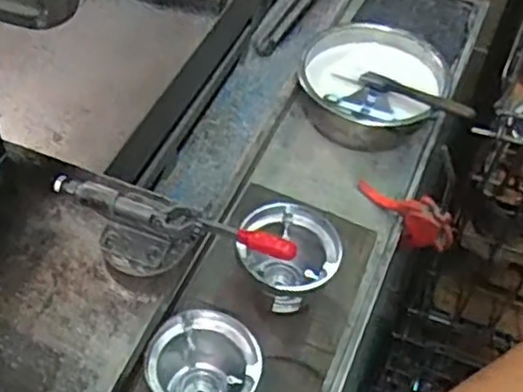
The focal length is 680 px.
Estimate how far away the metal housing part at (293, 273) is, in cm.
65.2
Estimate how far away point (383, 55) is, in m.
0.78
